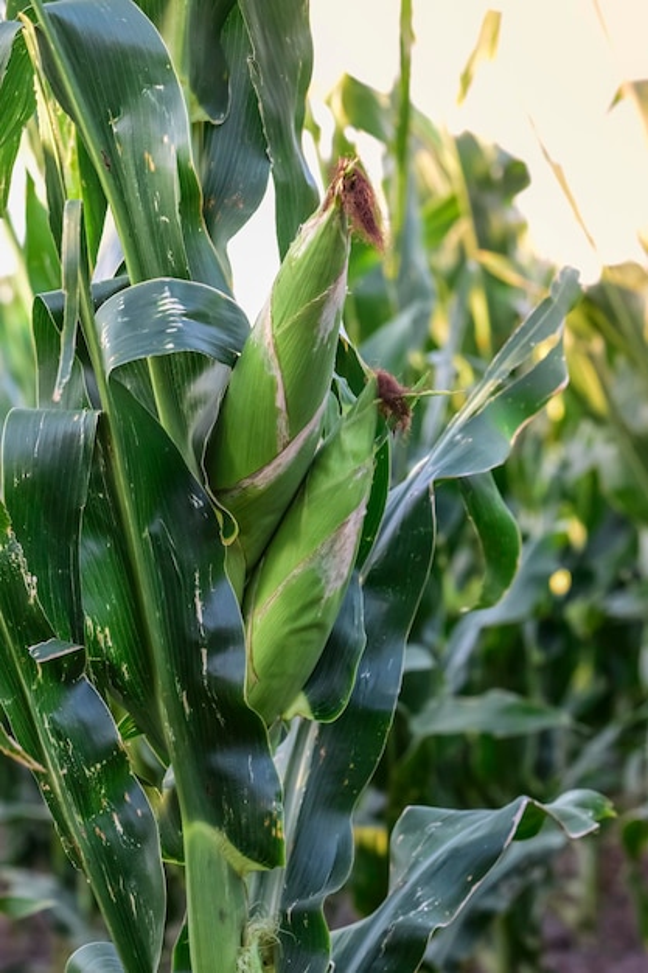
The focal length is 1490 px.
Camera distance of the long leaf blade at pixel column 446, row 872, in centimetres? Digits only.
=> 88.1
